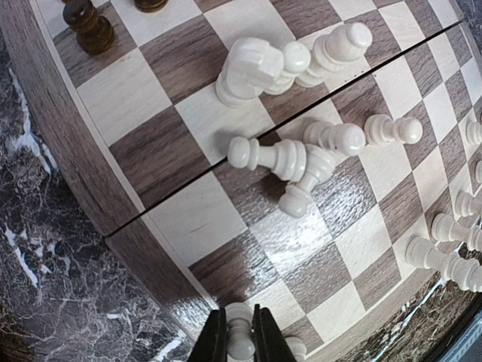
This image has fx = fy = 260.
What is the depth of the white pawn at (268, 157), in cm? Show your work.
Actual size ~ 2.8 cm
Edges: (228, 151), (306, 163)
Apparent size = sqrt((306 - 228)**2 + (163 - 151)**2) = 79 px
Depth = focal length * actual size / apparent size = 260 * 2.8 / 79 = 9.2 cm
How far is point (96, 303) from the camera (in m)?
0.124
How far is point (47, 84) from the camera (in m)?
0.084
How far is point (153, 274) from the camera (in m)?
0.102
